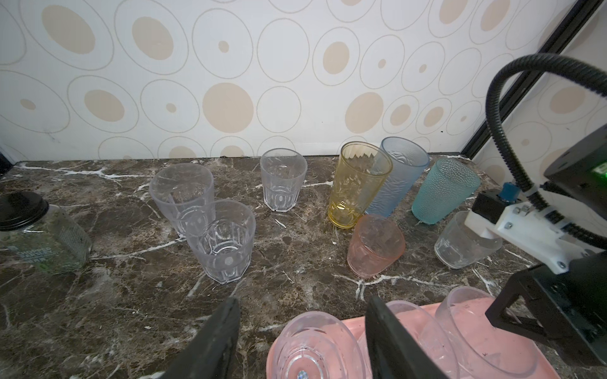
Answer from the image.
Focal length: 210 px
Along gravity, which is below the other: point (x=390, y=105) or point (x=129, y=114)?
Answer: Of point (x=390, y=105) and point (x=129, y=114), point (x=129, y=114) is lower.
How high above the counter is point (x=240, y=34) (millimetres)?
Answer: Point (x=240, y=34) is 228 mm above the counter.
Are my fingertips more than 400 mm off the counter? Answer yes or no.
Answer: no
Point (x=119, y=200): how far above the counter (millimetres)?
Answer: Point (x=119, y=200) is 0 mm above the counter.
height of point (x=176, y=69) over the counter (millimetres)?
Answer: Relative to the counter, the height of point (x=176, y=69) is 164 mm.
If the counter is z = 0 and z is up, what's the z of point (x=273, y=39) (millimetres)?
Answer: Relative to the counter, the height of point (x=273, y=39) is 227 mm.
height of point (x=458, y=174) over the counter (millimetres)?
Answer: Measured up from the counter, point (x=458, y=174) is at 109 mm.
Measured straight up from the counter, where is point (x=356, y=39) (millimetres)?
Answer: Relative to the counter, the height of point (x=356, y=39) is 244 mm.
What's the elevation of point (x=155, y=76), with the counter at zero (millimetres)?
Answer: Point (x=155, y=76) is 150 mm above the counter.
